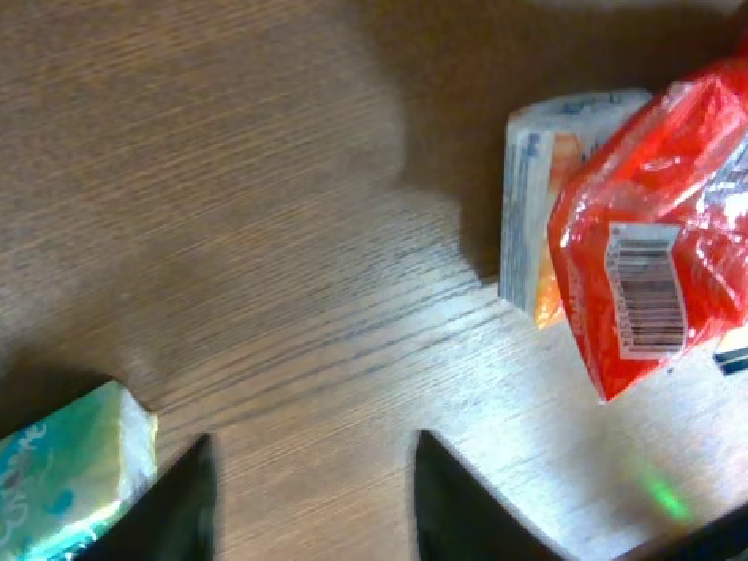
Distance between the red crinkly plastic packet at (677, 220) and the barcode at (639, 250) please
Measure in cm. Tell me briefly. About 1.6 centimeters.
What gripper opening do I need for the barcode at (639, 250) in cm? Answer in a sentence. I'd estimate 2.1 centimeters.
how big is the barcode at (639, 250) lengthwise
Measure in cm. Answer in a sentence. I make the barcode at (639, 250) about 4.2 centimeters.
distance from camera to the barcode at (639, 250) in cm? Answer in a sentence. The barcode at (639, 250) sits about 16.1 centimeters away.
